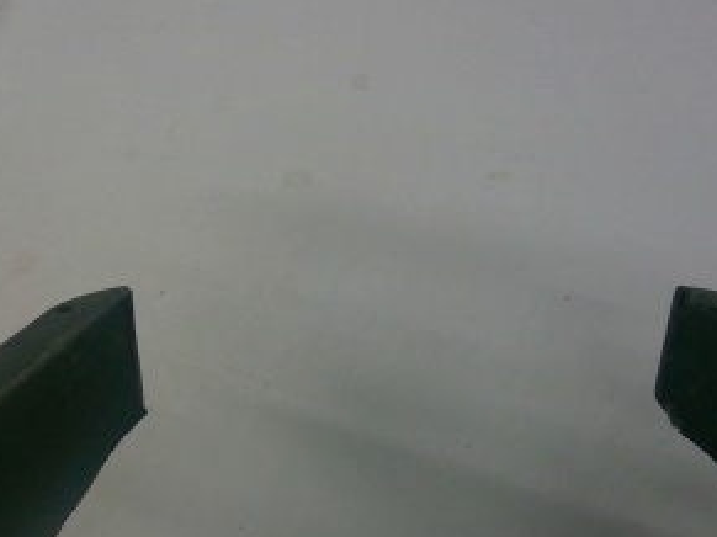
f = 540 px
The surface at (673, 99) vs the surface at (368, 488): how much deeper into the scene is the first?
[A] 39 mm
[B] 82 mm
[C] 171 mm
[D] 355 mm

[A]

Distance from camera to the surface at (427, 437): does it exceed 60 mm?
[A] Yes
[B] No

[A]

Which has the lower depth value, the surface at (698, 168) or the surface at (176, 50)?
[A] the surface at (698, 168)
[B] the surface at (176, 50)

[A]

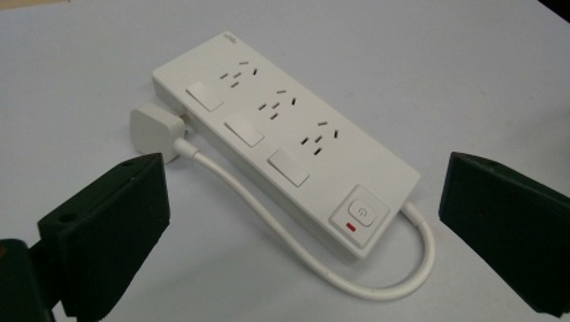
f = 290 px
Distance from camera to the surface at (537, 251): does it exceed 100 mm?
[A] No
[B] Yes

[A]

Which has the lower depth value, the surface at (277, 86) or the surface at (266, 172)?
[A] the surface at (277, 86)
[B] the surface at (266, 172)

[B]

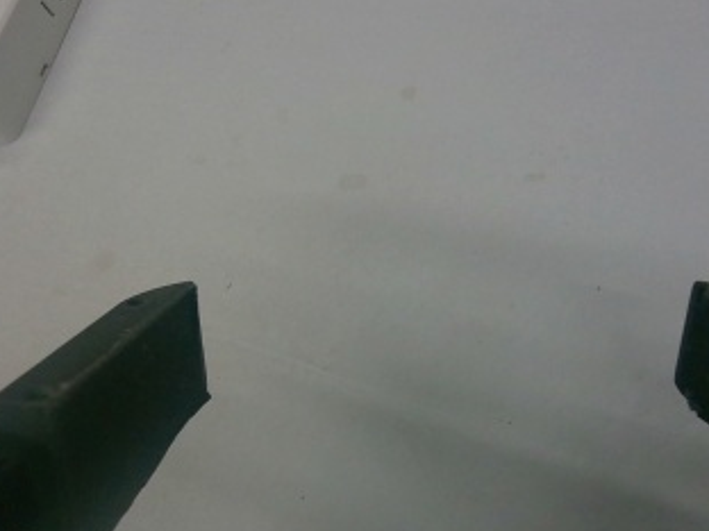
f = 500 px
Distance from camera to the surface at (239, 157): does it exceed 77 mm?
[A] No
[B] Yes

[B]

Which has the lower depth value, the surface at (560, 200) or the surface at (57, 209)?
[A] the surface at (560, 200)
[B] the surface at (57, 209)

[A]

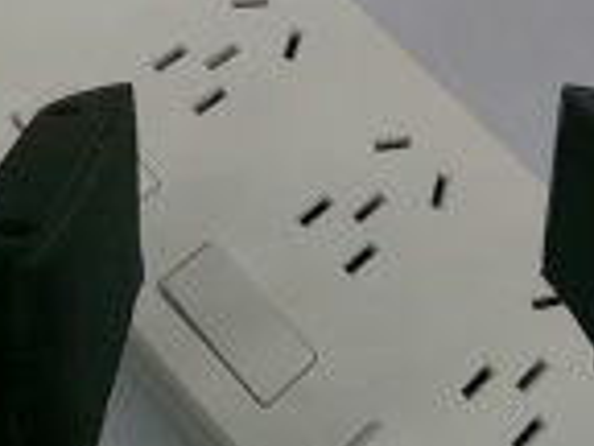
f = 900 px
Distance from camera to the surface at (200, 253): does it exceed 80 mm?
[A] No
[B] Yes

[B]

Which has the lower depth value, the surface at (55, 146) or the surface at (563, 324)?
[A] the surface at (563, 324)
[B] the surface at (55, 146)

[B]

